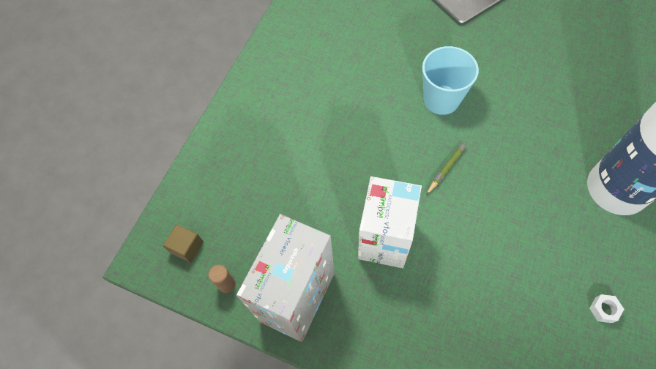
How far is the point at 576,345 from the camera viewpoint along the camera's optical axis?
67.5 centimetres

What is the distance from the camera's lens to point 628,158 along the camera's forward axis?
659 millimetres

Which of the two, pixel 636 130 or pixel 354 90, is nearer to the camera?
pixel 636 130

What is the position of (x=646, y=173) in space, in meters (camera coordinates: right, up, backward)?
(0.396, 0.014, -0.645)

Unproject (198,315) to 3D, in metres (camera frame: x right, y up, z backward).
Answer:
(-0.178, -0.180, -0.710)

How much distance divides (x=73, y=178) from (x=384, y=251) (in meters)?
1.442

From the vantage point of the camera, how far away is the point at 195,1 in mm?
2085

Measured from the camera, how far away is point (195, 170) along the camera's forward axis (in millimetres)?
805

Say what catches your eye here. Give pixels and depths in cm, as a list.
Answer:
- box (289, 277): 56.2 cm
- cylinder (222, 278): 67.3 cm
- pen (446, 168): 78.0 cm
- cube (183, 243): 71.8 cm

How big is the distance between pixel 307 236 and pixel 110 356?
47.18 inches

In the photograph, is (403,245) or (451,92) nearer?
(403,245)

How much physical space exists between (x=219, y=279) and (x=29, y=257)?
1275mm

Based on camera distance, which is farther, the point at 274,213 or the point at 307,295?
the point at 274,213

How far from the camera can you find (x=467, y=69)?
31.28 inches

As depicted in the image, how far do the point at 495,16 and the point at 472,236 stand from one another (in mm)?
416

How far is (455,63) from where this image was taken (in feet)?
2.643

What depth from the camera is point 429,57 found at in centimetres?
78.4

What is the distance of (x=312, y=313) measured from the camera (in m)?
0.682
